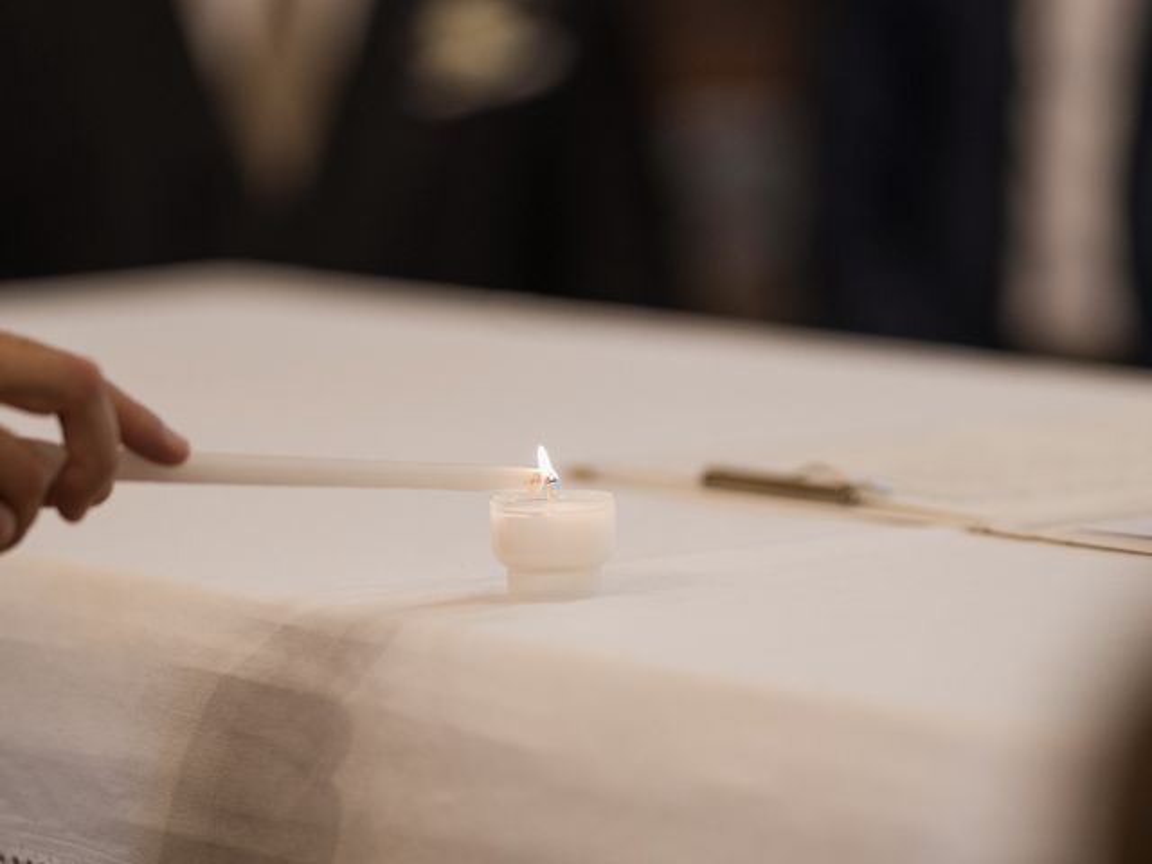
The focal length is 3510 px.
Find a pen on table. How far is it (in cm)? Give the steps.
Location: (746, 483)
Edge pixels: (566, 472), (882, 490)
Size in the image = √((882 − 566)² + (490 − 472)²) = 317 px
Real size ≈ 14.6 cm
Depth = focal length × real size / size in the image = 3510 × 14.6 / 317 = 161.7 cm
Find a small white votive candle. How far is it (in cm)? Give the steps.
Location: (553, 540)
Edge pixels: (492, 544), (614, 537)
Size in the image = √((614 − 492)² + (544 − 537)²) = 122 px
Real size ≈ 4.8 cm
Depth = focal length × real size / size in the image = 3510 × 4.8 / 122 = 138.1 cm
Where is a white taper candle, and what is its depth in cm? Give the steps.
Location: (330, 472)
Edge pixels: (121, 468), (542, 479)
Size in the image = √((542 − 121)² + (479 − 468)²) = 421 px
Real size ≈ 16.7 cm
Depth = focal length × real size / size in the image = 3510 × 16.7 / 421 = 139.2 cm
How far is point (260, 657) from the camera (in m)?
1.40
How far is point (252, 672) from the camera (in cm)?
139.4
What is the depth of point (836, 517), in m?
1.58
